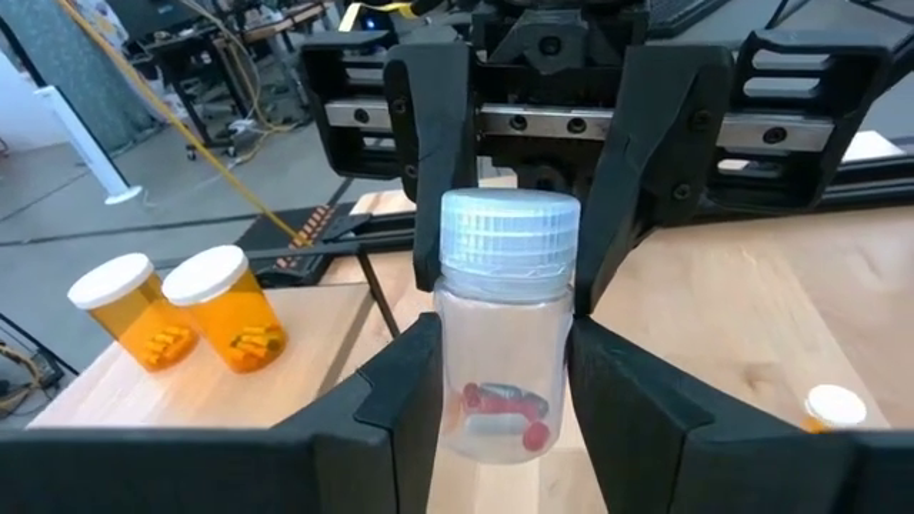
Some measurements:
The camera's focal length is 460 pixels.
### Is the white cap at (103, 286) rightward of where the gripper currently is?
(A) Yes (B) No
B

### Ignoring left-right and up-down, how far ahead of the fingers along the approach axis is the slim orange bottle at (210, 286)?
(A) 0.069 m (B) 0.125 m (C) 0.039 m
B

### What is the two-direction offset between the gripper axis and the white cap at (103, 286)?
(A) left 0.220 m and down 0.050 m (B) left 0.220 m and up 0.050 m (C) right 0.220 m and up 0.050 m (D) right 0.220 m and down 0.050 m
A

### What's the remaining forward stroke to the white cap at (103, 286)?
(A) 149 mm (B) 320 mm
A

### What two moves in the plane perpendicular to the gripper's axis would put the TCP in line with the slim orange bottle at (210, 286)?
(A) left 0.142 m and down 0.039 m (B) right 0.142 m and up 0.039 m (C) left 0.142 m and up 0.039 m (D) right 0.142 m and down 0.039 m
A

